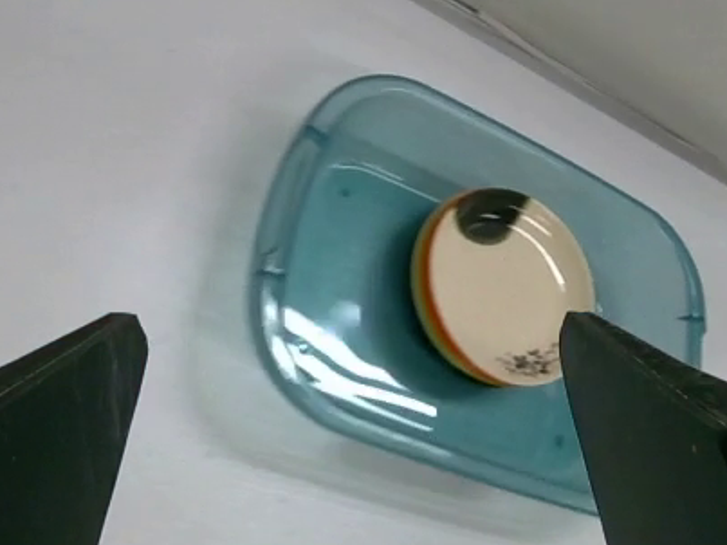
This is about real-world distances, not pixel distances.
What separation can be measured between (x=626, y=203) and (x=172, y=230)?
355mm

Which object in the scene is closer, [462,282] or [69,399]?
[69,399]

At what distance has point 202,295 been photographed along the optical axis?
47.3 cm

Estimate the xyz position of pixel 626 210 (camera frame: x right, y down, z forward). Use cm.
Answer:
(21.5, -5.1, 56.9)

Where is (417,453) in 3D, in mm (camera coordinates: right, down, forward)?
(35, 117, 459)

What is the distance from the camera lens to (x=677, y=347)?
1.862 feet

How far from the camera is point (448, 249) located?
52.8 cm

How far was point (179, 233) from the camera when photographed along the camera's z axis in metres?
0.47

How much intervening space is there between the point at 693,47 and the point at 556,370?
34.7cm

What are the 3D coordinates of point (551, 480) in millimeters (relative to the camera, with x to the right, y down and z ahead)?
(149, 165, 560)

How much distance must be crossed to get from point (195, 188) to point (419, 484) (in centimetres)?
26.4

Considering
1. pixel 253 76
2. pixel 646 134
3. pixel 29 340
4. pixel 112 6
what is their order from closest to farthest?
pixel 29 340 < pixel 112 6 < pixel 253 76 < pixel 646 134

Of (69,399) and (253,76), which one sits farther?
(253,76)

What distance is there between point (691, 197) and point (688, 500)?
728mm

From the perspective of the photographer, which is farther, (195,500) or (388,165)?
(388,165)

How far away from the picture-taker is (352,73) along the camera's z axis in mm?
578

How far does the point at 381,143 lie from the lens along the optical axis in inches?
20.22

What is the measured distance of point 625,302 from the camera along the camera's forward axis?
23.96 inches

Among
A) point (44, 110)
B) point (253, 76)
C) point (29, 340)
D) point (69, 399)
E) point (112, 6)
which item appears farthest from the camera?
point (253, 76)

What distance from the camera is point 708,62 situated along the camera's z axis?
2.146 feet

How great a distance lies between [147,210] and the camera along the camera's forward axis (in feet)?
1.54

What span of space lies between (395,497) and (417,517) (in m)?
0.02

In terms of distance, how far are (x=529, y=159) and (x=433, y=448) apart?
22.6 centimetres
